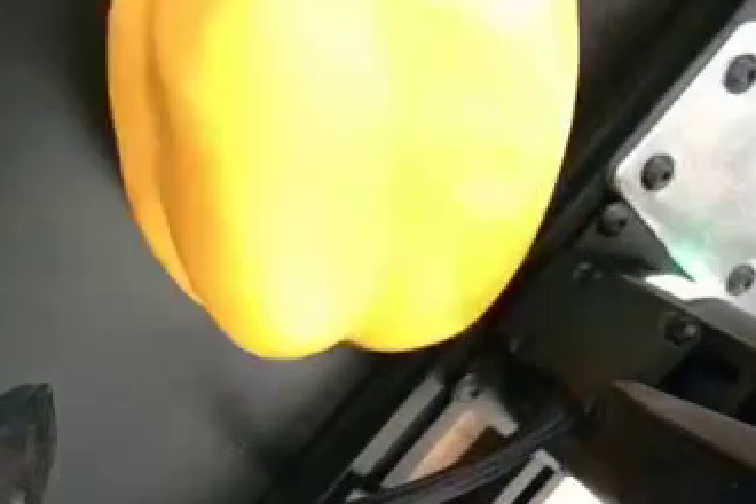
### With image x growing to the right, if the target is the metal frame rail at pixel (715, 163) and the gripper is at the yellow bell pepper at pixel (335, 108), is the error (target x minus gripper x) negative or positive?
positive

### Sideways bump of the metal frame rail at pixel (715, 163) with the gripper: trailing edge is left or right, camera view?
left

